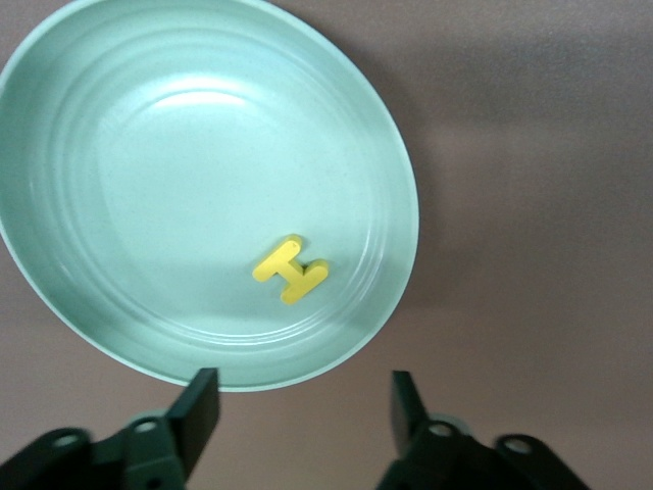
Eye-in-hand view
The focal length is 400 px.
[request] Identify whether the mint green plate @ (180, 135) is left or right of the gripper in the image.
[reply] Left
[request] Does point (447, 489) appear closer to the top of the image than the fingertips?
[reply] No
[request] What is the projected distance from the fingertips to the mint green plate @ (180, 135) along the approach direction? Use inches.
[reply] 1.4 in
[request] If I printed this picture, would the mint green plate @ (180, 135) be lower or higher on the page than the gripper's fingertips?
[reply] Higher
